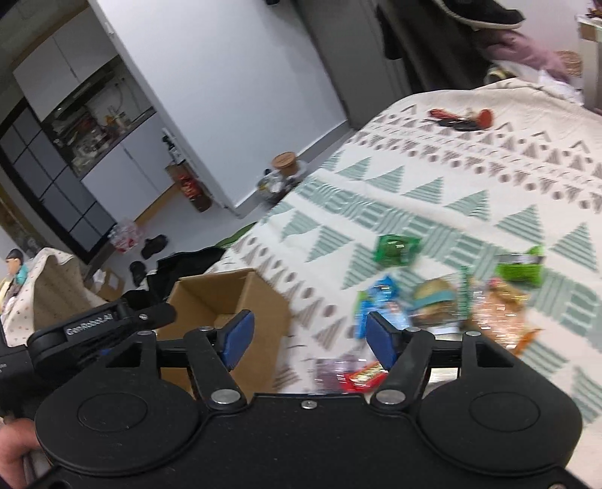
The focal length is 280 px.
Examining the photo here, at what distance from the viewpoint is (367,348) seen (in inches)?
11.53

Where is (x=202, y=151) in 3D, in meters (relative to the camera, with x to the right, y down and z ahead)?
(-0.533, -0.482, 1.283)

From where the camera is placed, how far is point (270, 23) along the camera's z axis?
1.16 metres

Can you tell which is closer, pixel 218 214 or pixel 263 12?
pixel 263 12

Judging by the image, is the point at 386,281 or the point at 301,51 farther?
the point at 301,51

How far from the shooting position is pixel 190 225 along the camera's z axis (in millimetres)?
1790

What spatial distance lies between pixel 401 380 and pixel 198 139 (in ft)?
4.69

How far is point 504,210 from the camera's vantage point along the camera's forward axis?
1.042 feet

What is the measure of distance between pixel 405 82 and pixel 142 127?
6.914ft

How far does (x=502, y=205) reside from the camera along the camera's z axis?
0.32 m

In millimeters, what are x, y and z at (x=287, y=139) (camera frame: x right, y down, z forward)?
(-124, -616, 1531)

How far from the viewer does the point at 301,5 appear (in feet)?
3.76

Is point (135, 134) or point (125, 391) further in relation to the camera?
point (135, 134)

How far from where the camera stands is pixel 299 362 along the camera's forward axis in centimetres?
32.4

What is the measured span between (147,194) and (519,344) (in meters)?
2.70

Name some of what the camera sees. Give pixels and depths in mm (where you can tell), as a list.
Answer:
- red bar (363, 376): 258 mm
- box (233, 293)
- green packet (395, 249): 343 mm

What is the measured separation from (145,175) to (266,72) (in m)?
1.54

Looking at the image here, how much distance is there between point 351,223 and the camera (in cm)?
44.8
